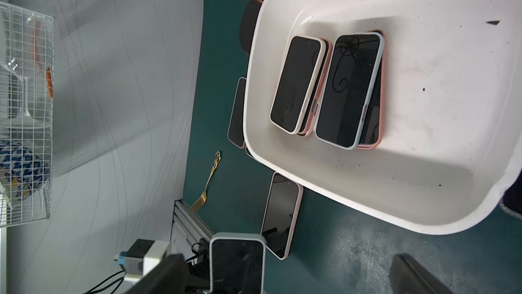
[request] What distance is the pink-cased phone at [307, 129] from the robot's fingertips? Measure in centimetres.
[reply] 29.5 cm.
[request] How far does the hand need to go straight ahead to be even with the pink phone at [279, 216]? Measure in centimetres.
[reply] 26.8 cm.
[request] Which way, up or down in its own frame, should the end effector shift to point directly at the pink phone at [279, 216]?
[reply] Down.
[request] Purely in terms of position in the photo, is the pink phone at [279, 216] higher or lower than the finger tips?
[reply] Higher.
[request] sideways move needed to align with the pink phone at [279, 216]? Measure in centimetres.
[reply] 0.6 cm left.
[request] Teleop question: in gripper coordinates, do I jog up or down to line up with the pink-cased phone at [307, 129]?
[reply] Down.
